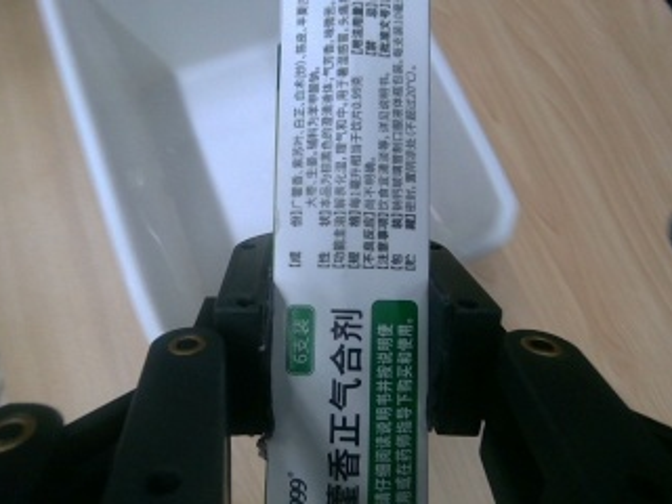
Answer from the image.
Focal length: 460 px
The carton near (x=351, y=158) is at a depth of 89 mm.
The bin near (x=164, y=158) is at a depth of 327 mm.
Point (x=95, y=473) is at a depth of 60 mm.
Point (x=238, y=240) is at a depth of 327 mm.
